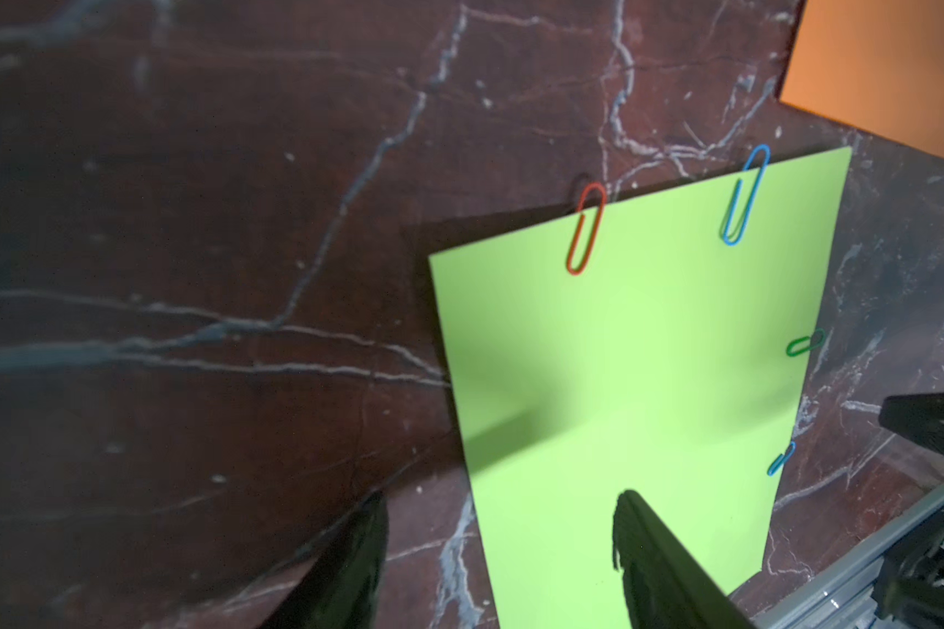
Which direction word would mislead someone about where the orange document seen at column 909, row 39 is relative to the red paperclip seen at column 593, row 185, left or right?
left
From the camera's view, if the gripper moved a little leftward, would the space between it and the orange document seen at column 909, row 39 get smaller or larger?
larger
